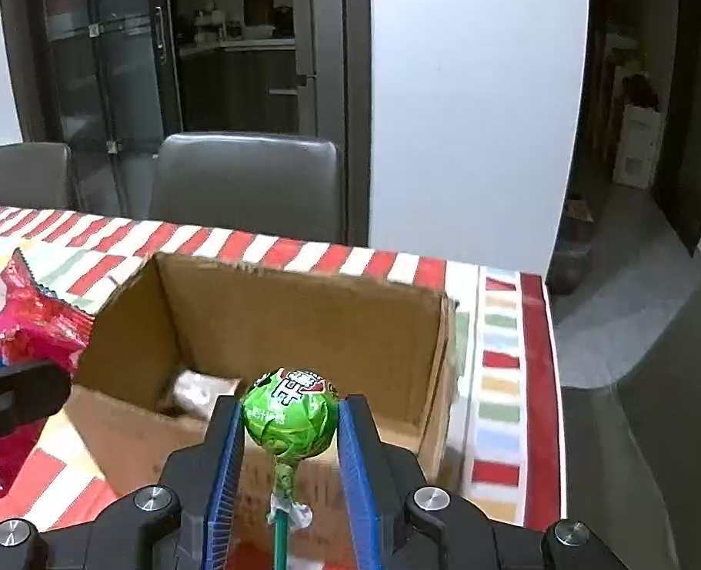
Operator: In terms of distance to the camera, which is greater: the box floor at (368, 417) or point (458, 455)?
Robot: Point (458, 455).
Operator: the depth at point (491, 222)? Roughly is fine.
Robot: 1402 mm.
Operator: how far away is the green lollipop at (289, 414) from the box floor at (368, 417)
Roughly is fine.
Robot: 19 mm.
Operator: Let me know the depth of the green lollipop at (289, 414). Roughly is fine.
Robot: 110 mm.
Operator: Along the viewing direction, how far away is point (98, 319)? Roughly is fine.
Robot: 290 mm.
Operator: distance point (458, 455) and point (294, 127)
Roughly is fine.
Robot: 3363 mm.
